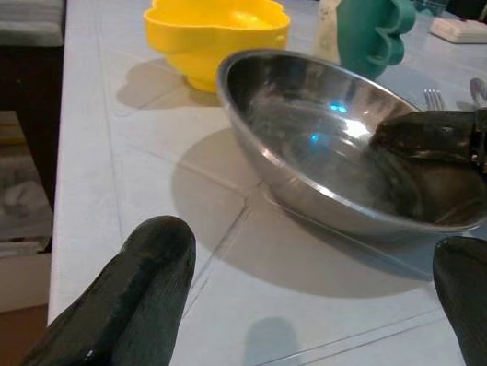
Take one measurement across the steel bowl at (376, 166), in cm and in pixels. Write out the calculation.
Actual span ≈ 14.1 cm
Edge pixels: (218, 92), (484, 217)
Span in the image = √((484 - 218)² + (217 - 92)²) = 294 px
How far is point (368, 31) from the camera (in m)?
0.311
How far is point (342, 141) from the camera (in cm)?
26.5
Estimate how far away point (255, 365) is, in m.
0.131
